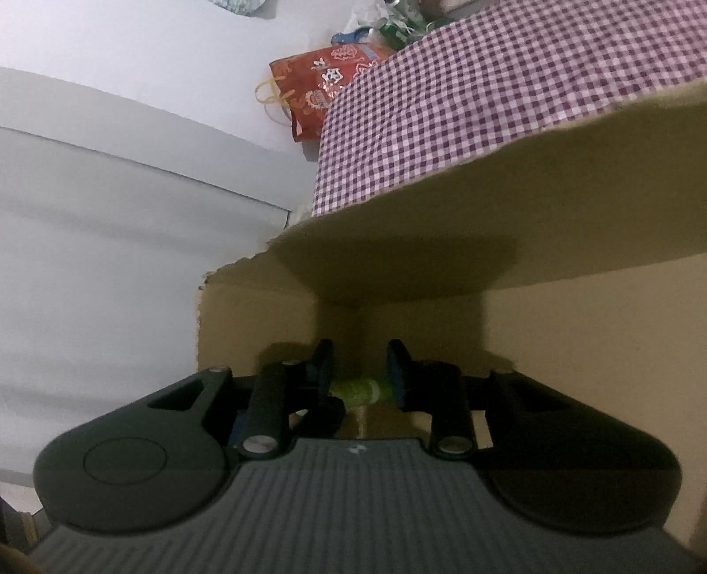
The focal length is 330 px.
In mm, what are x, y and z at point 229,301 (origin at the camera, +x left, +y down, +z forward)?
(67, 14, 162)

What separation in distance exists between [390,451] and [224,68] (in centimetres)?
111.1

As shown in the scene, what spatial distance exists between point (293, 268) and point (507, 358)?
11.4 cm

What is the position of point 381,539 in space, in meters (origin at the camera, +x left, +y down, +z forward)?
(-0.003, 0.038, 0.037)

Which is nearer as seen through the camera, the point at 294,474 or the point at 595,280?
the point at 294,474

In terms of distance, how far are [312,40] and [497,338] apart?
1243mm

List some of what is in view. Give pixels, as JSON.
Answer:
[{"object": "white band", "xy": [375, 390]}]

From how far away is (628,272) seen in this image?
119 millimetres

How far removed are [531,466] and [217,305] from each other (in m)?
0.153

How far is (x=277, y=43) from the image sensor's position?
96.6cm

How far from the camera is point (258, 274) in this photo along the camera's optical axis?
0.153m

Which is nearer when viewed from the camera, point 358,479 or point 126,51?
point 358,479

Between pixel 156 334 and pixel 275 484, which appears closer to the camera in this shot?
pixel 275 484

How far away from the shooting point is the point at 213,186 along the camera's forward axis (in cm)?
108.6

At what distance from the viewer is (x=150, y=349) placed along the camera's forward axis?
2.908 ft

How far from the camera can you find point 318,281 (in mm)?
162

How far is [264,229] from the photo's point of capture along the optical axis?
4.075ft

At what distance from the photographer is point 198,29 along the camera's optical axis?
0.756 meters
